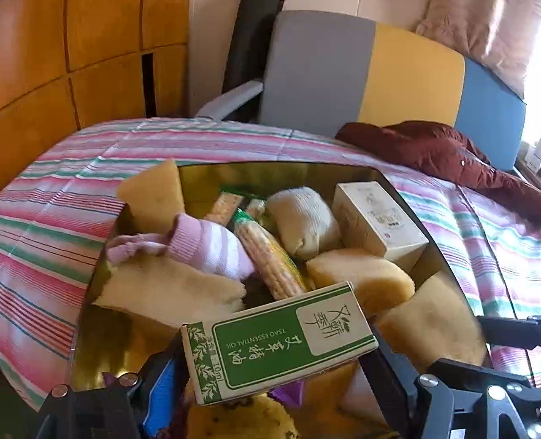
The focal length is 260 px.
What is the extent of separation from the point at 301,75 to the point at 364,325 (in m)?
0.983

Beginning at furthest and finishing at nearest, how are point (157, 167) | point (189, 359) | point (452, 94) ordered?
point (452, 94) > point (157, 167) > point (189, 359)

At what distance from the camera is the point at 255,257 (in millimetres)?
192

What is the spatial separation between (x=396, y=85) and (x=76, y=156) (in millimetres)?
993

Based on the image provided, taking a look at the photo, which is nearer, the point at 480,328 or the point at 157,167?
the point at 480,328

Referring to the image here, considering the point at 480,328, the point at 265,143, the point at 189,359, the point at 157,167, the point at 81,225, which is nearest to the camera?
the point at 189,359

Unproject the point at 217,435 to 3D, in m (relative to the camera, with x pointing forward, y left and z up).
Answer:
(0.080, 0.024, -0.090)

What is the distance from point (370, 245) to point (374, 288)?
0.051m

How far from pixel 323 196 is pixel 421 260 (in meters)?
0.148

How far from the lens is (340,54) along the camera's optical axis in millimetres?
799

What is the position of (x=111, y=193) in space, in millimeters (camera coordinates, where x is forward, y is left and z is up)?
(314, 221, 44)

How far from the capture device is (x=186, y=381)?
3.41 inches

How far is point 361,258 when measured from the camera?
0.626 ft

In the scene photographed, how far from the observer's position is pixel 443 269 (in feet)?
0.592

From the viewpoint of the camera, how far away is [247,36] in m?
0.883

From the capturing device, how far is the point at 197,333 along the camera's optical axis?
8.6 centimetres

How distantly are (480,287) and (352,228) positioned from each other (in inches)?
7.89

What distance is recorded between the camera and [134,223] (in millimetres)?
206

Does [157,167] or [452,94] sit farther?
[452,94]

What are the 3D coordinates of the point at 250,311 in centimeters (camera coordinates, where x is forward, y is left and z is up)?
(9.1, 0.8, -3.4)

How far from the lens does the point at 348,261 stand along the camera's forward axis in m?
0.190

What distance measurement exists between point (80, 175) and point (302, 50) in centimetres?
85.1

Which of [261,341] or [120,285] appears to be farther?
[120,285]
